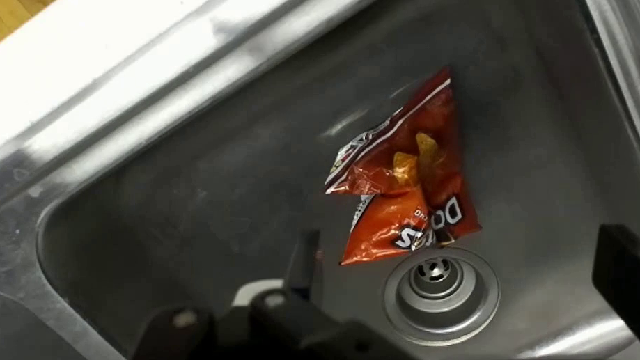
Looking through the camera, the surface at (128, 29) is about two hundred sixty-nine millimetres away.
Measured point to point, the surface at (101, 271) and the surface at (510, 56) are three hundred forty-three millimetres apart.
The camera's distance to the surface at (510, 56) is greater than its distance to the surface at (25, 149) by ninety millimetres.
